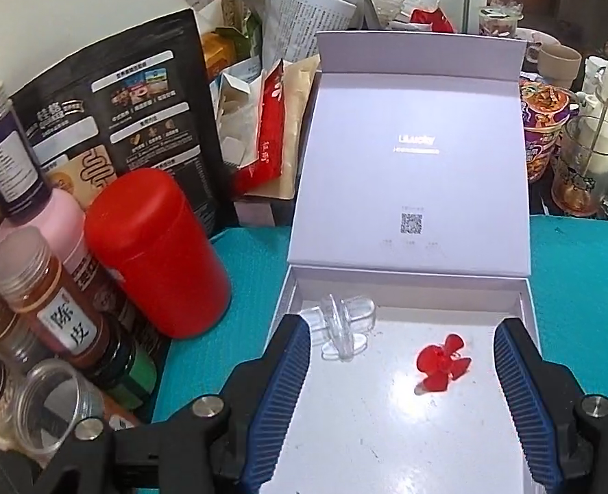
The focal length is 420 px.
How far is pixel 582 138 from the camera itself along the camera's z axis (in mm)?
407

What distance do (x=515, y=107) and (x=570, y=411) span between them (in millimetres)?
396

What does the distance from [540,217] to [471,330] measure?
17.3 centimetres

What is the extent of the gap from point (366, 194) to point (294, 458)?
24.6 centimetres

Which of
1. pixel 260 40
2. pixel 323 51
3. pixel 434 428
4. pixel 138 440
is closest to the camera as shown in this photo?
pixel 138 440

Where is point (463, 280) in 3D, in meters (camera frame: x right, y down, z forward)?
(0.140, 0.031, 0.353)

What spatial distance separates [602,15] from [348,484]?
337.1cm

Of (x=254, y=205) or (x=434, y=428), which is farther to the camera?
(x=254, y=205)

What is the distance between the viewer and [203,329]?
0.420m

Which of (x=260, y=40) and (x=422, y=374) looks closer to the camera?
(x=422, y=374)

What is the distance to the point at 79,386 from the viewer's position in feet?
0.920

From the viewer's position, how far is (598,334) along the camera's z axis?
33.1 centimetres

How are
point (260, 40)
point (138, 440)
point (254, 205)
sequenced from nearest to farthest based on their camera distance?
1. point (138, 440)
2. point (254, 205)
3. point (260, 40)

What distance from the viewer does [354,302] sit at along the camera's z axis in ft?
1.320

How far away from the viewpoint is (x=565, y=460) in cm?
5.9

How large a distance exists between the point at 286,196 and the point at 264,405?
1.212 ft

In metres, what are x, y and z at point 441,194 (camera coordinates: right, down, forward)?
(0.127, -0.048, 0.372)

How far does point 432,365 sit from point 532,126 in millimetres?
305

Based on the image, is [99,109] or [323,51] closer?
[99,109]

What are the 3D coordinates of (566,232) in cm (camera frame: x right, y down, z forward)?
(29.4, -1.3, 40.8)

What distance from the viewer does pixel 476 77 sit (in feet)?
1.308

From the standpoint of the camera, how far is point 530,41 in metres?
0.719

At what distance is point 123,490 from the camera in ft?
0.250
